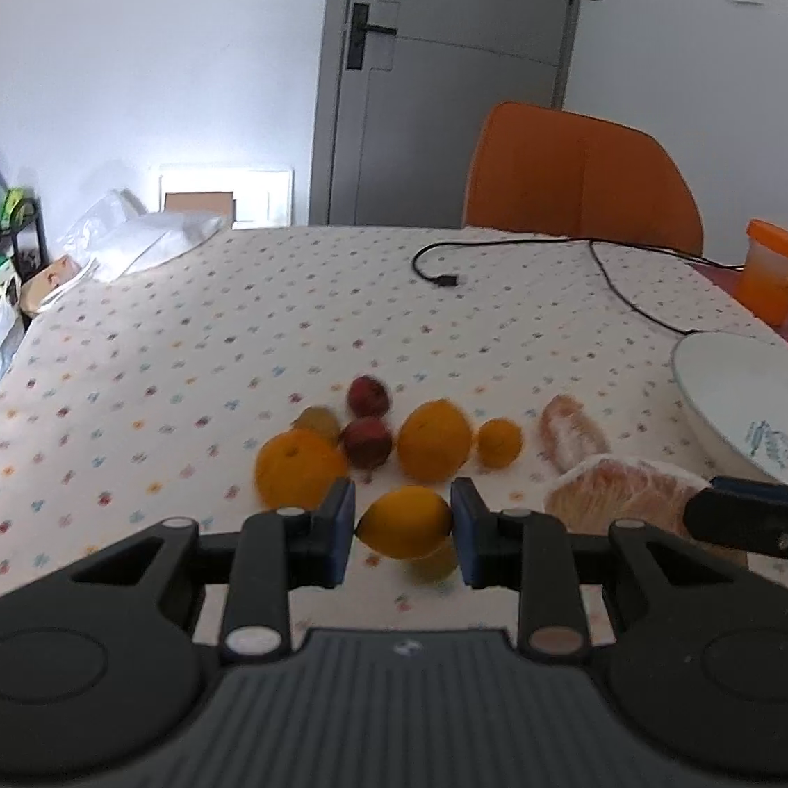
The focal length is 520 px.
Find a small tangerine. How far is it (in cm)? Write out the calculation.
Position in the image: (498, 441)
Edges: (496, 419), (502, 469)
Apparent size = √((502 - 496)² + (469 - 419)²) = 50 px
Physical size ≈ 2.6 cm
Depth = focal length · physical size / apparent size = 520 · 2.6 / 50 = 27.0 cm
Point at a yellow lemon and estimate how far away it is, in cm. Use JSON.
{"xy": [404, 520], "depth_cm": 13.8}
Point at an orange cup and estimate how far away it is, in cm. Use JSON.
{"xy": [773, 270], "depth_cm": 48.9}
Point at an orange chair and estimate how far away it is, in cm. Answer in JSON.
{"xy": [579, 180], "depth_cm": 82.9}
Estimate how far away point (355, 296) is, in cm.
41.6
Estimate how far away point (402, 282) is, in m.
0.449
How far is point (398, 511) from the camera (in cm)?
13.9
